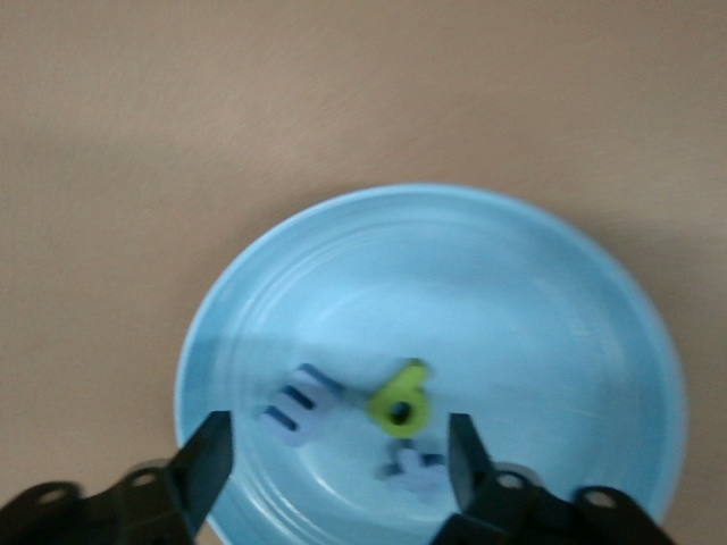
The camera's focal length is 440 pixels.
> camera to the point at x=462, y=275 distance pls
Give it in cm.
Approximately 18.3cm
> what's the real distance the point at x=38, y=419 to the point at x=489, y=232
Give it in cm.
Approximately 23.9cm
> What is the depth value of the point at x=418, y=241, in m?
Approximately 0.179m
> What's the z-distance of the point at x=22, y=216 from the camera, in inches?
Approximately 8.0in
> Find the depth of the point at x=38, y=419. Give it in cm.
Approximately 22.3cm
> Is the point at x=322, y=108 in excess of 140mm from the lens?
Yes
